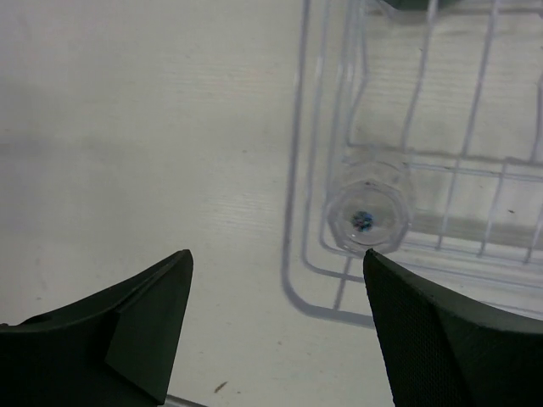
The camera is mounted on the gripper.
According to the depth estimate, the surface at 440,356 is 8.2 cm from the camera.
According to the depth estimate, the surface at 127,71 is 31.3 cm from the camera.
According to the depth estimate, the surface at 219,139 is 30.4 cm from the camera.
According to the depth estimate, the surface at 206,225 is 33.3 cm from the camera.
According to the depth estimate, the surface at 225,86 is 29.0 cm from the camera.
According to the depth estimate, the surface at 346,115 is 26.7 cm from the camera.
